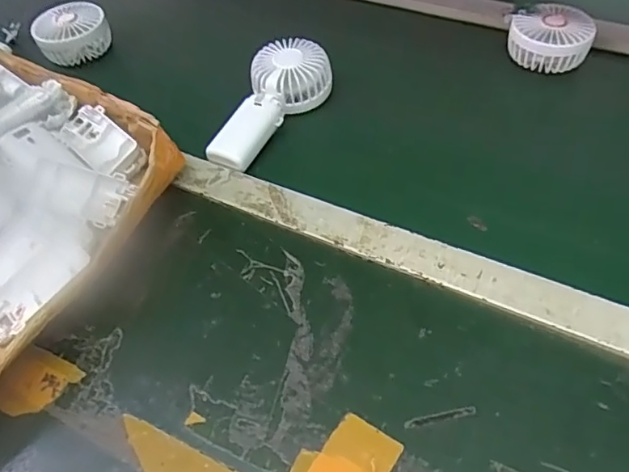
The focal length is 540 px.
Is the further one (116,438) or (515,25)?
(515,25)

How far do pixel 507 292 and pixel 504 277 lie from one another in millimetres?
14

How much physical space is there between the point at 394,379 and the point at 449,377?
1.57 inches

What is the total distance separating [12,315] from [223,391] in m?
0.183

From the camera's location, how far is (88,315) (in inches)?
16.94

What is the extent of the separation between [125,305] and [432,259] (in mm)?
256

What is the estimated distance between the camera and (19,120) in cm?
52.2

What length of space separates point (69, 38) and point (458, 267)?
528mm

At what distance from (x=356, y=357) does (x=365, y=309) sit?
0.136ft

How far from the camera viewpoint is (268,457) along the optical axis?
0.364 m

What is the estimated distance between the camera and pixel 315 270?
45.9 cm

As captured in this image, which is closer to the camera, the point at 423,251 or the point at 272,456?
the point at 272,456

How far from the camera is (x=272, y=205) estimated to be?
500mm

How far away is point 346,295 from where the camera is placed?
1.446 feet

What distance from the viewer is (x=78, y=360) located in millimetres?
414

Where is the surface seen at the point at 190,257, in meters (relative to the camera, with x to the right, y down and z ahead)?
(-0.109, 0.019, 0.473)

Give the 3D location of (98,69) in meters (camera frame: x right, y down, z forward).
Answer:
(-0.282, -0.216, 0.702)

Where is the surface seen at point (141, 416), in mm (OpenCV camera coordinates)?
(-124, 130, 387)

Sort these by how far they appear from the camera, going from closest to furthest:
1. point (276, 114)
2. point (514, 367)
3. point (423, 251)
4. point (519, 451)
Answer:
1. point (519, 451)
2. point (514, 367)
3. point (423, 251)
4. point (276, 114)

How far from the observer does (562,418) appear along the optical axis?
370 millimetres

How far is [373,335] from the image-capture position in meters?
0.418

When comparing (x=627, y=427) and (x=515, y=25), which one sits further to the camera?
(x=515, y=25)

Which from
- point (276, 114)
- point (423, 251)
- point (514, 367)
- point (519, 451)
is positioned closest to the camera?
point (519, 451)
